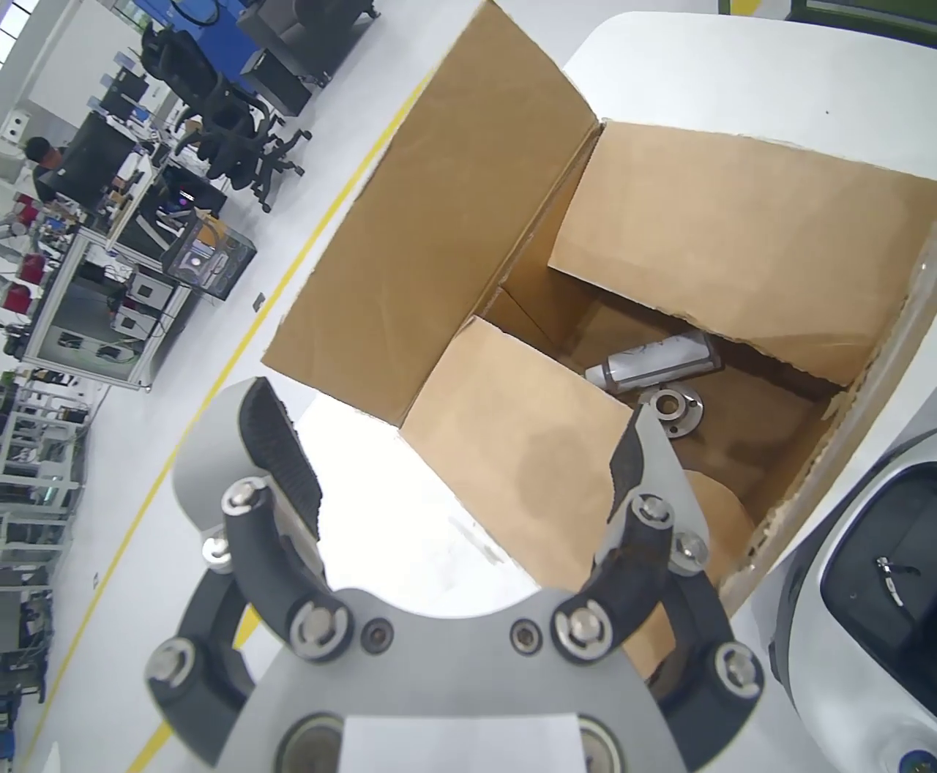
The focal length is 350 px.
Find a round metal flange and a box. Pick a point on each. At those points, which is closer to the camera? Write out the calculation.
Round metal flange: at (678, 406), depth ≈ 32.1 cm
Box: at (518, 240), depth ≈ 27.7 cm
Depths: 27.7 < 32.1
Answer: box
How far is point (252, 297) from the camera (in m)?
2.352
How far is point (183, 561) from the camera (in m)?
1.918
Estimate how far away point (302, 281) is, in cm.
205.8
